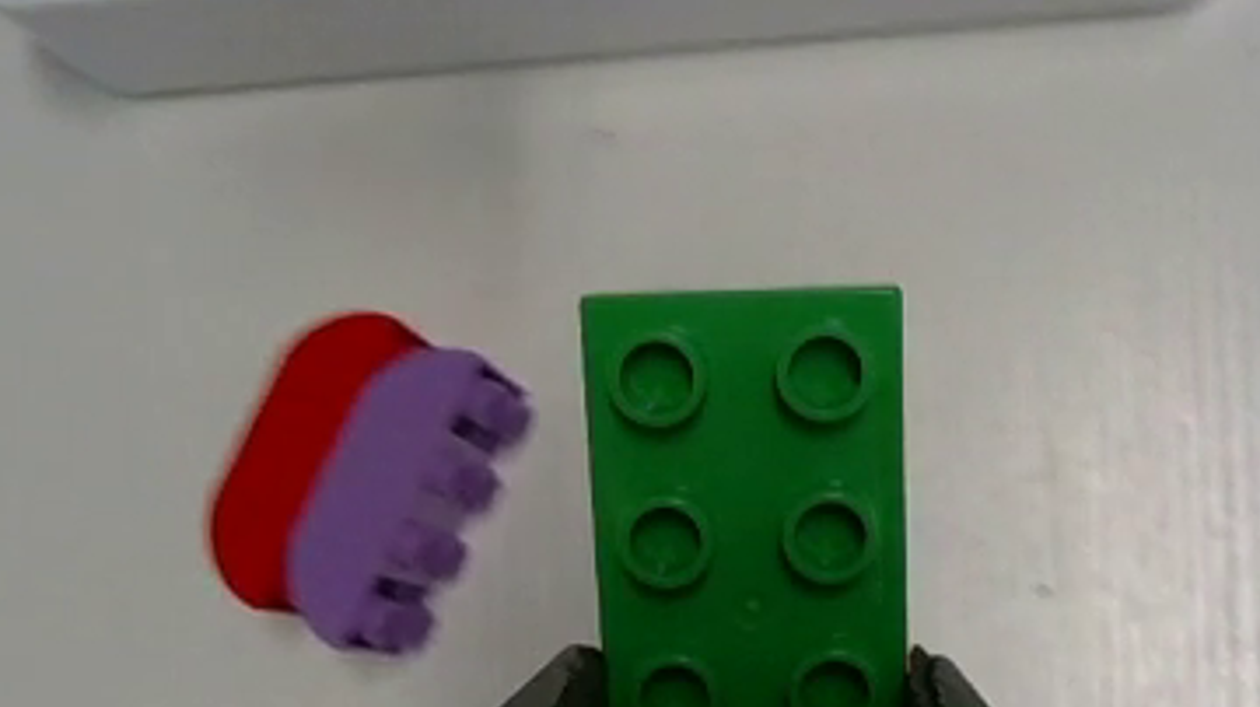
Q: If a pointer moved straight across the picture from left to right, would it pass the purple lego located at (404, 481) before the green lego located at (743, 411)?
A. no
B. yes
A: B
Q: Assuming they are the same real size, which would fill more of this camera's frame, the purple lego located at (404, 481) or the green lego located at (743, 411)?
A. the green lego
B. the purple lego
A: A
